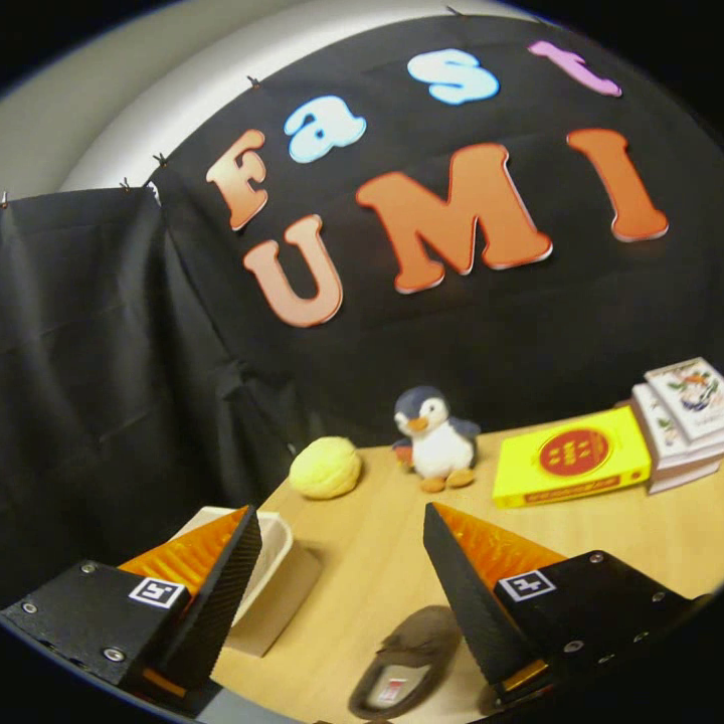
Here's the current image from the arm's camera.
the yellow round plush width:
160 millimeters
